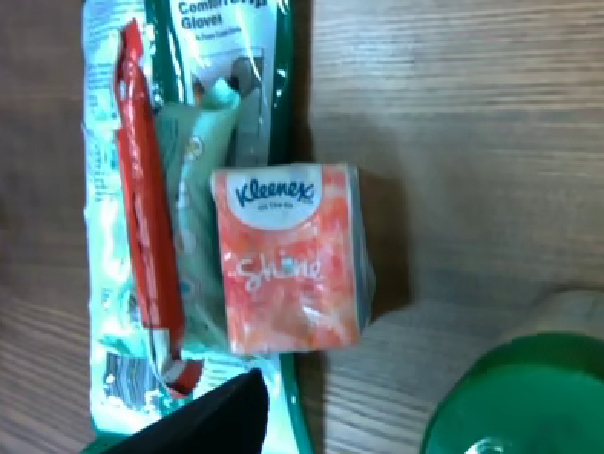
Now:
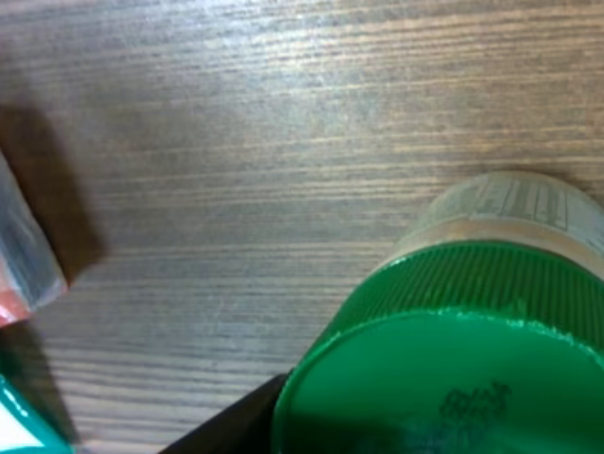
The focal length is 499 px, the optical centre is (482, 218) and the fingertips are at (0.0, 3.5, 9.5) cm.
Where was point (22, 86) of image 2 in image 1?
[395, 164]
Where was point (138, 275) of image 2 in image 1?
[433, 325]
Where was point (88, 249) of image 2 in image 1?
[399, 296]
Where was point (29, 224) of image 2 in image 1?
[368, 269]
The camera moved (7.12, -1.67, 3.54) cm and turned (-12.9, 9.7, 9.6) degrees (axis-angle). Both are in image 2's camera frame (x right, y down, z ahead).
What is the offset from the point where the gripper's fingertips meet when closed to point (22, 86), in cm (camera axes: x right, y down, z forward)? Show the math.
In image 1: (395, 164)
Lens distortion: small
Corrected for the turn = (395, 164) rotated by (12.9, -9.7, -9.6) degrees = (279, 65)
Parallax in x = 279 − 22 = 257 px
Pixels from centre = 279 − 482 = -203 px
Depth = (focal length × move right − pixels from centre × move ahead) / parallax = (499 × 7.12 − (-203) × 3.54) / 257 = (3552.88 − (-718.62)) / 257 = 4271.5 / 257 = 16.6 cm
Right of the camera ≈ -15.5 cm
Down from the camera ≈ -4.4 cm
From the fingertips = (right, down, depth) − fingertips = (-15.5, -4.4, 16.6) − (0.0, 3.5, 9.5) = (-15.5, -7.9, 7.1) cm
If I closed now, would that point be between the fingertips? no
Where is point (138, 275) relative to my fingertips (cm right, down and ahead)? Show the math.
In image 1: (433, 325)
Lens distortion: small
Corrected for the turn = (433, 325) rotated by (12.9, -9.7, -9.6) degrees = (357, 227)
Parallax in x = 357 − 138 = 219 px
Pixels from centre = 357 − 482 = -125 px
Depth = (focal length × move right − pixels from centre × move ahead) / parallax = (499 × 7.12 − (-125) × 3.54) / 219 = (3552.88 − (-442.5)) / 219 = 3995.38 / 219 = 18.2 cm
Right of the camera ≈ -12.7 cm
Down from the camera ≈ 2.1 cm
From the fingertips = (right, down, depth) − fingertips = (-12.7, 2.1, 18.2) − (0.0, 3.5, 9.5) = (-12.7, -1.4, 8.7) cm
If I closed now, would that point be between the fingertips? no
